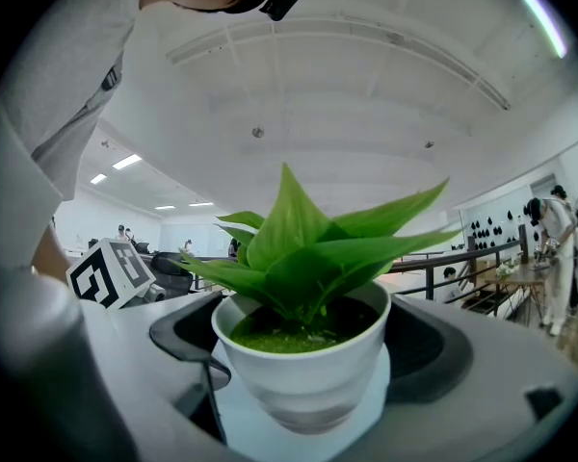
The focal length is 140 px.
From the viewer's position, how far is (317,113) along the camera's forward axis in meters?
2.13

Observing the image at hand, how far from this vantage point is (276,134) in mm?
2673

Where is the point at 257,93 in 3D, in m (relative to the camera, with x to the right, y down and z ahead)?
(-0.555, -2.207, 1.795)

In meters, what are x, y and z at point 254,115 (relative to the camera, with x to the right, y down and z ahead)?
(-0.673, -2.121, 2.241)

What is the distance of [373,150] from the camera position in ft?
9.22

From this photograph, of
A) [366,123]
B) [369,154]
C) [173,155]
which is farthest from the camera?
[369,154]

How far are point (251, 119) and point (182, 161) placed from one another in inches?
58.99

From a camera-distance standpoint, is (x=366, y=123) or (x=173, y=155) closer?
(x=173, y=155)

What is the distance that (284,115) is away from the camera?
222.0cm

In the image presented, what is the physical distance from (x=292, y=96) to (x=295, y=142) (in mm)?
1089

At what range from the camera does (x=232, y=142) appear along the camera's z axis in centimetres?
283.1

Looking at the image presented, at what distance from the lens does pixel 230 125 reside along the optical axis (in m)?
2.44

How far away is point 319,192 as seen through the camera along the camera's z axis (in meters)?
4.92

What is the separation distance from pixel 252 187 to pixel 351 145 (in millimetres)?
3038

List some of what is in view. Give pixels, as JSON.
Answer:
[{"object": "green-leaved potted plant", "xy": [304, 306]}]

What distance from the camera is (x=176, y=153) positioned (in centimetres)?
160.0

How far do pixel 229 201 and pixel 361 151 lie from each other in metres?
3.38

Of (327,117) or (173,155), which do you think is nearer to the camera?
(173,155)
